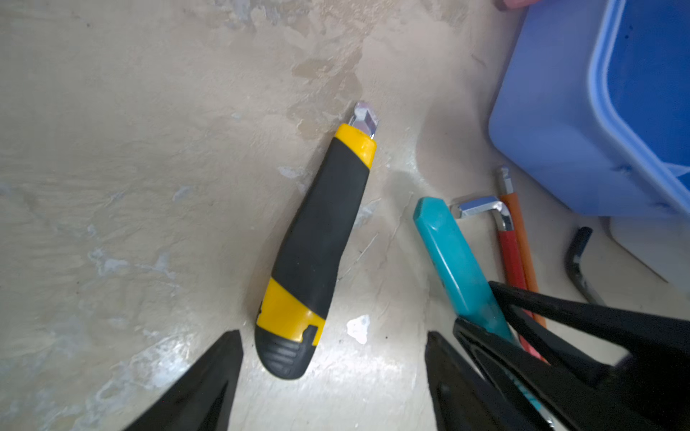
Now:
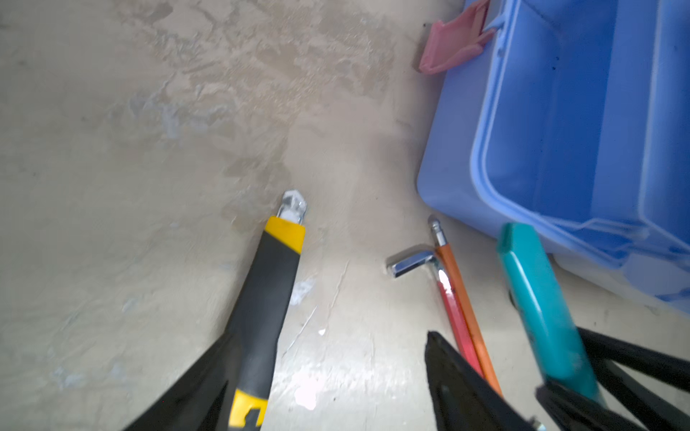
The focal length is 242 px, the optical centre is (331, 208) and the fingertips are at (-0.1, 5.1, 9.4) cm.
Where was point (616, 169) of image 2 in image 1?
out of view
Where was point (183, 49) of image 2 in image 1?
out of view
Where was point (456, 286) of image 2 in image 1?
[520, 237]
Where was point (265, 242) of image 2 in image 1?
[336, 151]
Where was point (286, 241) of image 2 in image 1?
[358, 153]
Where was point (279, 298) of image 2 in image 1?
[345, 215]
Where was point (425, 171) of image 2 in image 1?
[503, 108]
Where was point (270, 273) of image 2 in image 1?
[338, 184]
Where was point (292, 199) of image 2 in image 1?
[364, 111]
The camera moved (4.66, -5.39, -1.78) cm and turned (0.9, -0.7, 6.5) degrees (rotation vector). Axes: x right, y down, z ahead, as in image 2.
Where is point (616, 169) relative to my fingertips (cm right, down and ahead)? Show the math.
Match in image 1: out of view, so can't triangulate
Depth ~ 17.2 cm
Right of the camera ~ 20.4 cm
Down from the camera ~ -2.6 cm
Offset = (right, down, depth) - fingertips = (20.4, -2.6, 17.2) - (-0.1, 5.1, 9.4) = (20.5, -7.7, 7.8) cm
If I closed now, would that point be between the fingertips? no
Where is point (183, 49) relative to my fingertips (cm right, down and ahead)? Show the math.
Match in image 1: out of view, so can't triangulate
Depth ~ 17.7 cm
Right of the camera ~ -10.8 cm
Down from the camera ~ -11.0 cm
Offset = (right, down, depth) - fingertips = (-10.8, -11.0, 17.7) - (-0.1, 5.1, 9.4) = (-10.7, -16.1, 8.3) cm
If I closed now, would that point be between the fingertips? no
